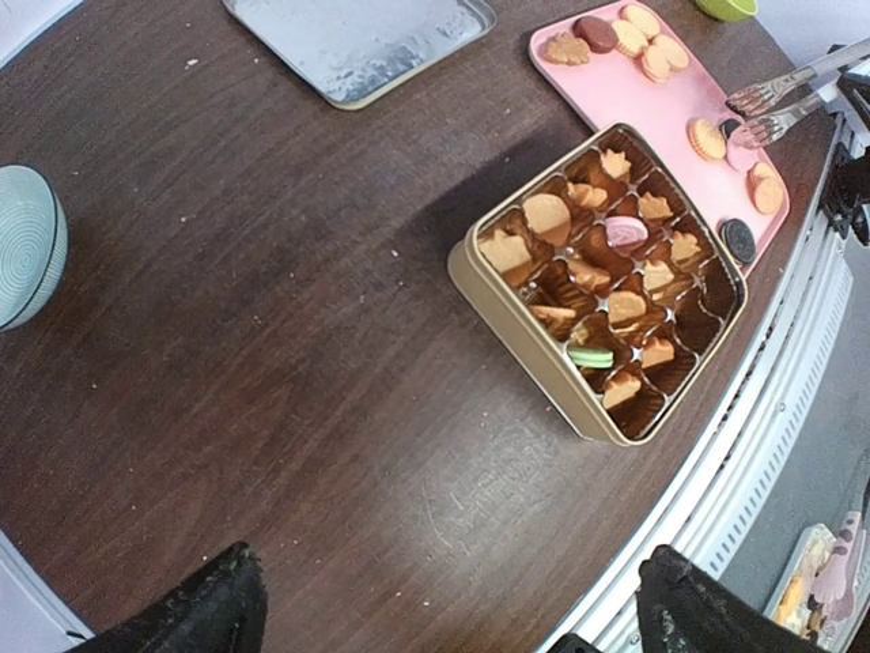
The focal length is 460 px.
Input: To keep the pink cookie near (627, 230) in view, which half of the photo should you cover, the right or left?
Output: left
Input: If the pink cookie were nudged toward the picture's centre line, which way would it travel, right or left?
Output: left
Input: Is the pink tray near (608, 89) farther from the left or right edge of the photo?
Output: left
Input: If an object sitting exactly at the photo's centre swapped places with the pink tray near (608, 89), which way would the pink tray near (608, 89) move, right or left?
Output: left
